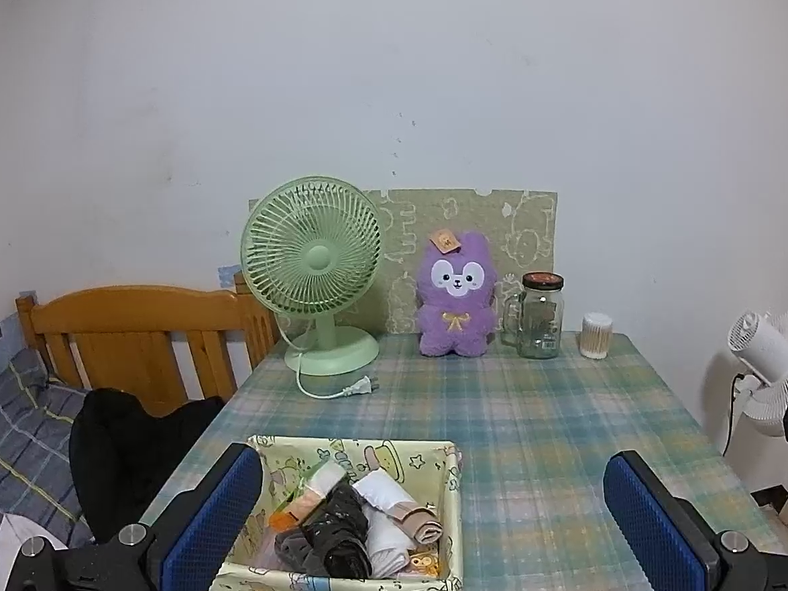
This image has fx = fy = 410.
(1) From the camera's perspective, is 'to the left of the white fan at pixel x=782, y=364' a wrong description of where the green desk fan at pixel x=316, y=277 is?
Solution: no
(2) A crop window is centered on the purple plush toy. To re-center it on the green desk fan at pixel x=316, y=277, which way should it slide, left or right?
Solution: left
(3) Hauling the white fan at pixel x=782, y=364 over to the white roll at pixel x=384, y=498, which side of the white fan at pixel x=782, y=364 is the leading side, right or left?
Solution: left
